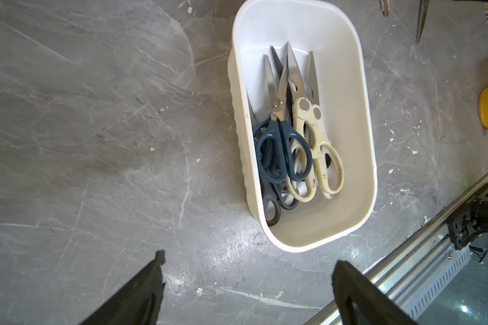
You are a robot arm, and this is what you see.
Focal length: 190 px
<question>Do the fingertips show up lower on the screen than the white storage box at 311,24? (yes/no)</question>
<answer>Yes.</answer>
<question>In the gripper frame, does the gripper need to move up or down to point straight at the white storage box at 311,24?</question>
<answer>up</answer>
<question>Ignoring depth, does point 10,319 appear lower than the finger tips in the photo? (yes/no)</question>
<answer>Yes.</answer>
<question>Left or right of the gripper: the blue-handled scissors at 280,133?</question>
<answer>right</answer>
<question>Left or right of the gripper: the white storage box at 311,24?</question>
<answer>right</answer>
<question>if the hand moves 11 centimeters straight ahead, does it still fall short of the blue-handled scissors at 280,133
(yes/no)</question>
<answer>Yes.</answer>
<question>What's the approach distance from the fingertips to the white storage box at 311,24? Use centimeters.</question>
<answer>21.5</answer>
